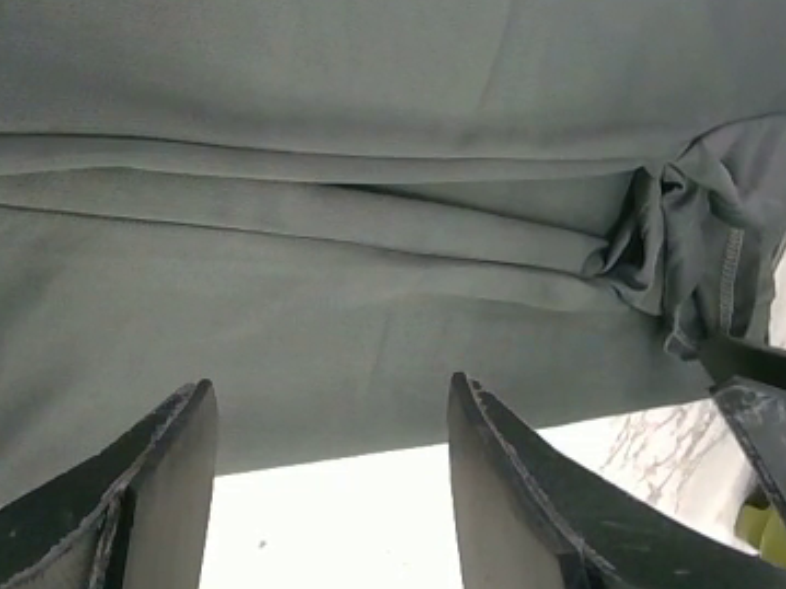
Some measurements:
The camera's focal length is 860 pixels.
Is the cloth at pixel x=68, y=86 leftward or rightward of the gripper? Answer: left
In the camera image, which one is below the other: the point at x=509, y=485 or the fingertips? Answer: the point at x=509, y=485
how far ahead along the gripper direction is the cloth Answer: 8.8 cm
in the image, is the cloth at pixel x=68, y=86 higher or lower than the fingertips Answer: higher
